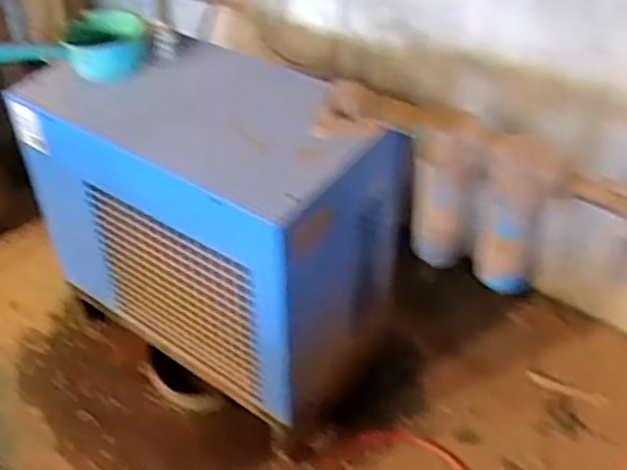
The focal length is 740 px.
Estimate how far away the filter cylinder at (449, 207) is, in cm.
124.4
